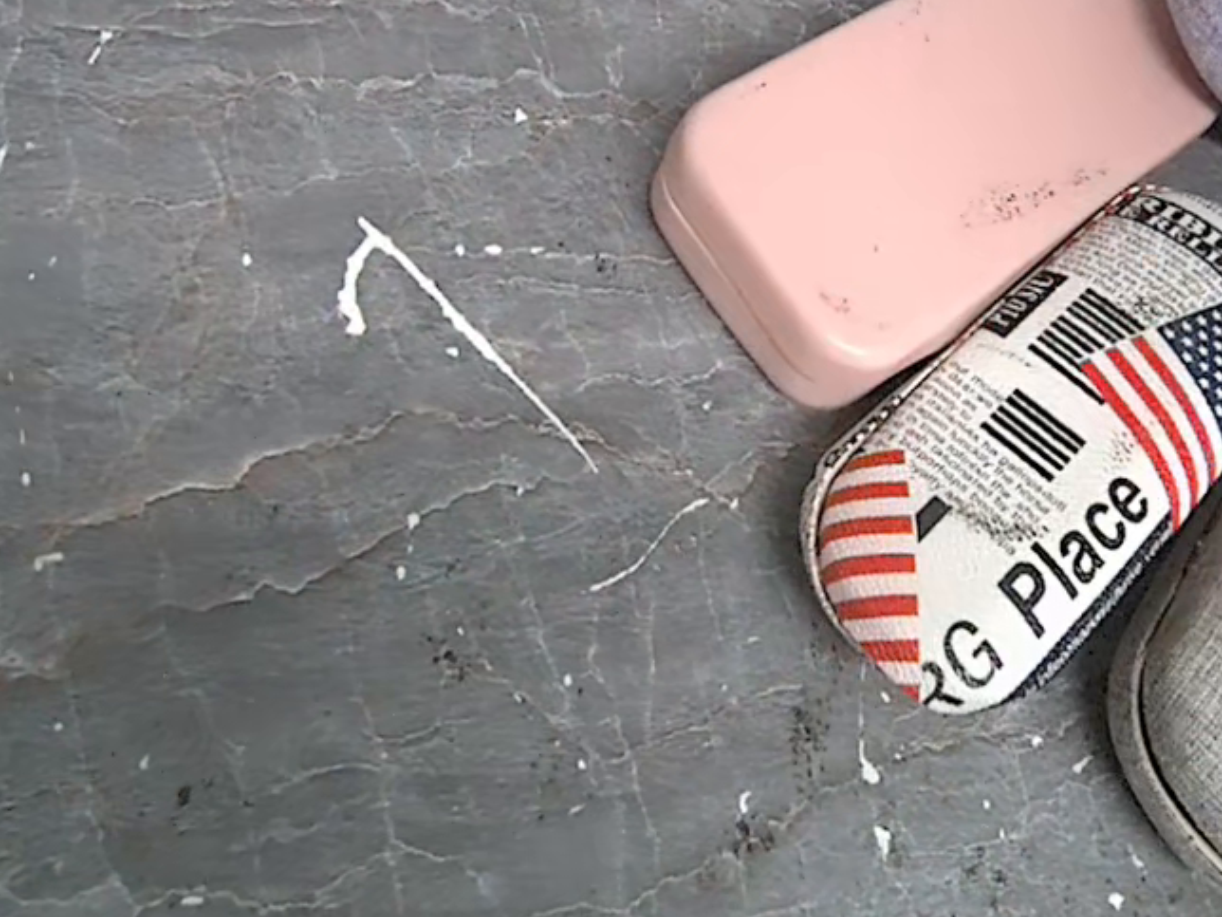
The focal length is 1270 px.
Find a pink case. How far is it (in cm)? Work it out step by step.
Pixel: (885, 173)
Endpoints: (855, 20), (1009, 283)
Apparent span = sqrt((1009 - 855)^2 + (283 - 20)^2) = 305 px
Real span: about 6.9 cm
Distance = focal length * real span / apparent span = 1270 * 6.9 / 305 = 28.7 cm
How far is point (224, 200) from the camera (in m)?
0.260
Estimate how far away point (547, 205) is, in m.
0.288
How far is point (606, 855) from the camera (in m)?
0.234
